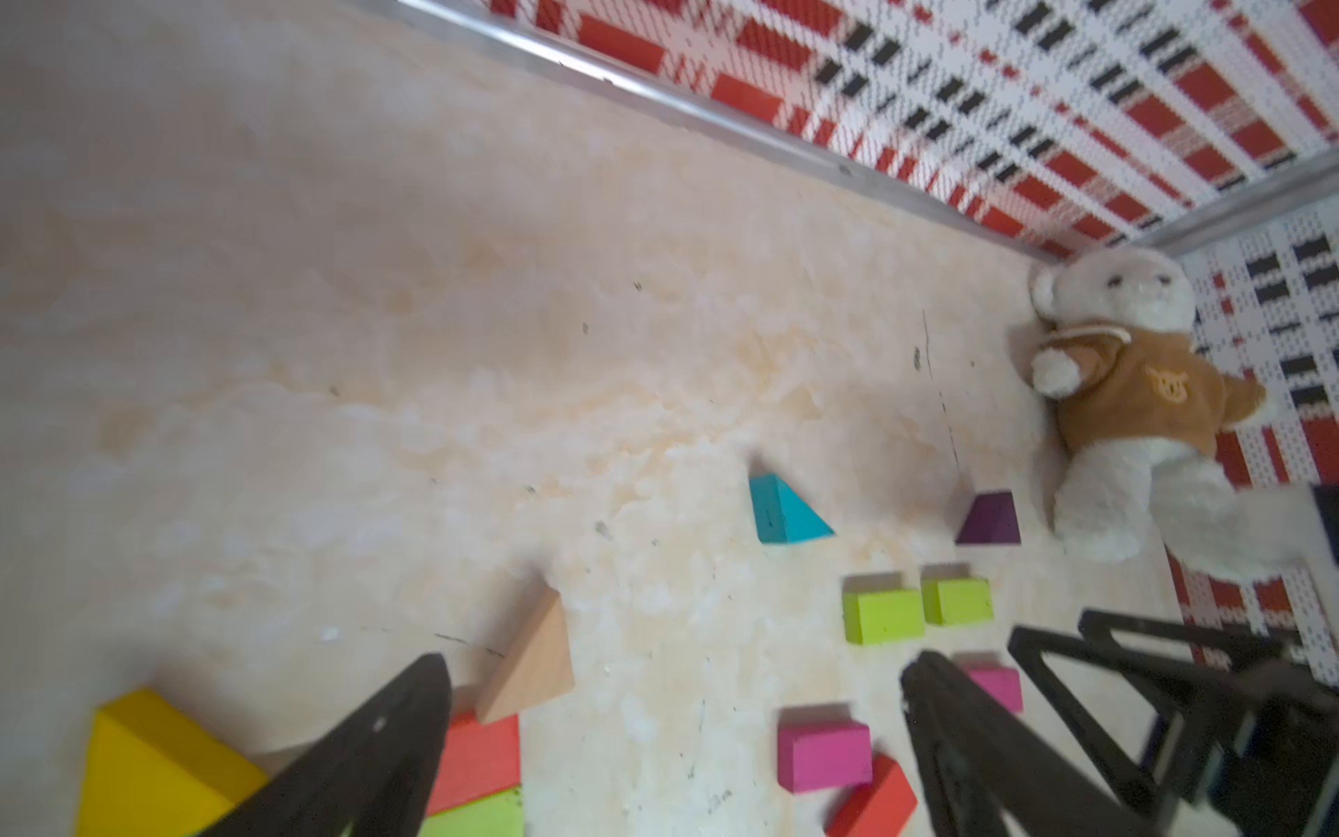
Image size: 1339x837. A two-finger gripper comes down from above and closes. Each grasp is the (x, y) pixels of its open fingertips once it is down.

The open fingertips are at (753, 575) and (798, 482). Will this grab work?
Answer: Yes

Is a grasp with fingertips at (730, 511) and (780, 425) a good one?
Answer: No

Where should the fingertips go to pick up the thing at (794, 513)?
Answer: [[749, 573], [798, 479]]

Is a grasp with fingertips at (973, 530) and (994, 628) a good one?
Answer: No

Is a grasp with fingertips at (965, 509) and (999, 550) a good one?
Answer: Yes

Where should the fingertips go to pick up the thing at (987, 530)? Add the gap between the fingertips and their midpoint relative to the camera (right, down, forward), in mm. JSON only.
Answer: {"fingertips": [[967, 507], [999, 550]], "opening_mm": 47, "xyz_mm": [256, 90, 394]}

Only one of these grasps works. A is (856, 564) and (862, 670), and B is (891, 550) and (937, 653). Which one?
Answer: A

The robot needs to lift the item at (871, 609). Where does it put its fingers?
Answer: [[874, 574], [883, 656]]

